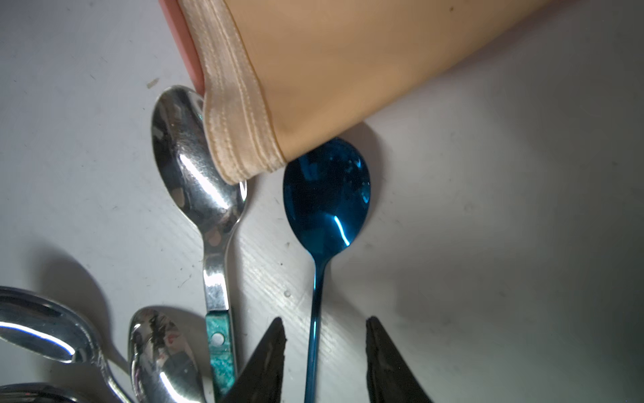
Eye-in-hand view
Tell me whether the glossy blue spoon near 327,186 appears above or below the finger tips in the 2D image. above
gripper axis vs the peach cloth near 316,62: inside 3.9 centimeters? nope
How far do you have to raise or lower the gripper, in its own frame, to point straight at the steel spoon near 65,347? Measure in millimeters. 31 millimeters down
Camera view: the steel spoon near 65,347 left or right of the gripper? left
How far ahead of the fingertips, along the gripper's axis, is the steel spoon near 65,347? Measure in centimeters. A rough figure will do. 1 centimeter
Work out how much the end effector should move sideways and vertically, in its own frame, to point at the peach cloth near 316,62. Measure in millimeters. 2 millimeters left, then 94 millimeters up
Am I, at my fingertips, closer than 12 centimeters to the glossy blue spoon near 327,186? yep
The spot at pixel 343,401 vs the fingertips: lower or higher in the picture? lower
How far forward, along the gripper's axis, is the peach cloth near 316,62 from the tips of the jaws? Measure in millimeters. 47 millimeters
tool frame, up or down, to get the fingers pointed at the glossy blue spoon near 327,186 up
